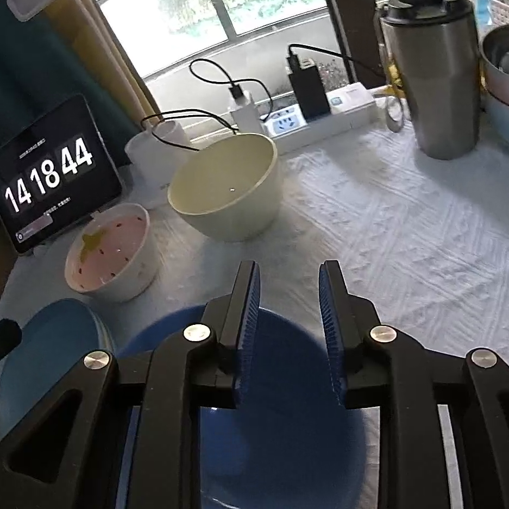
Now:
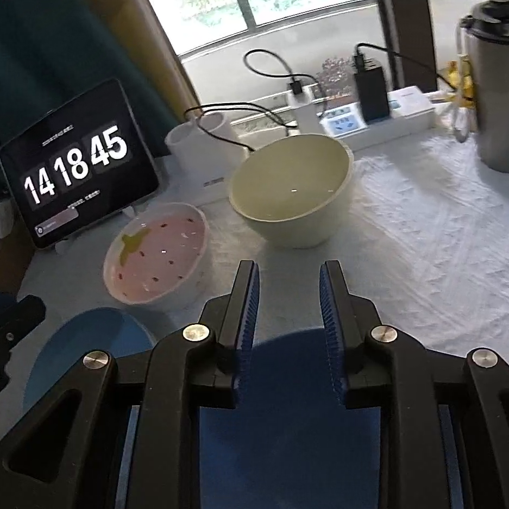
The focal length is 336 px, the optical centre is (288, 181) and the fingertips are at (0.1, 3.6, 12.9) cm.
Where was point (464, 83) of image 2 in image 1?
[391, 73]
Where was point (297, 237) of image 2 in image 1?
[230, 231]
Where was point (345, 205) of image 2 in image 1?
[276, 198]
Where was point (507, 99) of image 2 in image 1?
[432, 83]
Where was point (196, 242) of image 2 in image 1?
[141, 237]
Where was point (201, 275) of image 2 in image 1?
[143, 266]
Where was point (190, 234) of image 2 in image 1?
[139, 232]
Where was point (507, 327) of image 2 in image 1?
[432, 316]
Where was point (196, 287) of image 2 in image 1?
[139, 277]
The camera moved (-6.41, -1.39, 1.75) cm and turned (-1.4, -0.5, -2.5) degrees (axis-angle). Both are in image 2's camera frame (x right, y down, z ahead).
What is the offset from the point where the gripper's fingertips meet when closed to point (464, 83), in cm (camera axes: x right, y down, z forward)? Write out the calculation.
Same point in image 1: (391, 73)
Lens distortion: too large to triangulate
Estimated depth ≈ 28.4 cm
Right of the camera ≈ 17.2 cm
Down from the camera ≈ -9.5 cm
From the fingertips = (right, down, depth) − fingertips = (17.2, -9.5, 28.4) − (0.1, 3.6, 12.9) = (17.1, -13.1, 15.5) cm
Would closing now pinch that exact spot? no
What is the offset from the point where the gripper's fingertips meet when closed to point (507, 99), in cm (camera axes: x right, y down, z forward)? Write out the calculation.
Same point in image 1: (432, 83)
Lens distortion: too large to triangulate
Estimated depth ≈ 24.8 cm
Right of the camera ≈ 19.7 cm
Down from the camera ≈ -7.4 cm
From the fingertips = (right, down, depth) − fingertips = (19.7, -7.4, 24.8) − (0.1, 3.6, 12.9) = (19.6, -11.0, 11.9) cm
Would closing now pinch that exact spot? no
